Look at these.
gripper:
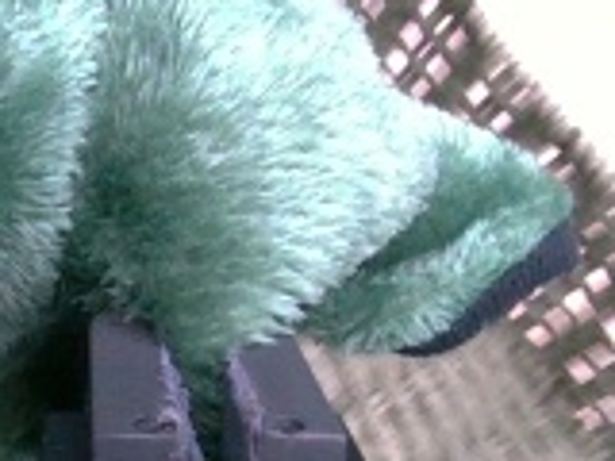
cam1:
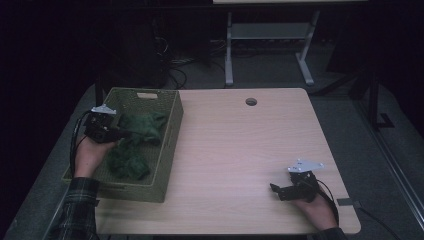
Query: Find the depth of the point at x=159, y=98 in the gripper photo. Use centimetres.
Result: Around 9 cm.
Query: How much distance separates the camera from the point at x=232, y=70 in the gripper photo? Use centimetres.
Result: Around 9 cm.
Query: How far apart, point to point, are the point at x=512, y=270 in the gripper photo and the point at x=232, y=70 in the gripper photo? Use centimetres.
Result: Around 5 cm.
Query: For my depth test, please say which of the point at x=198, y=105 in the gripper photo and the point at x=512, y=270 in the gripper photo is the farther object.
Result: The point at x=512, y=270 in the gripper photo.
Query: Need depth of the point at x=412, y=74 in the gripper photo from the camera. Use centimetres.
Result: Around 24 cm.
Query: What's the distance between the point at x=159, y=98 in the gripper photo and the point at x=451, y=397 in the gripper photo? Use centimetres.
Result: Around 17 cm.
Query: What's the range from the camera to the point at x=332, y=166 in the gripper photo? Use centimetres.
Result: Around 10 cm.
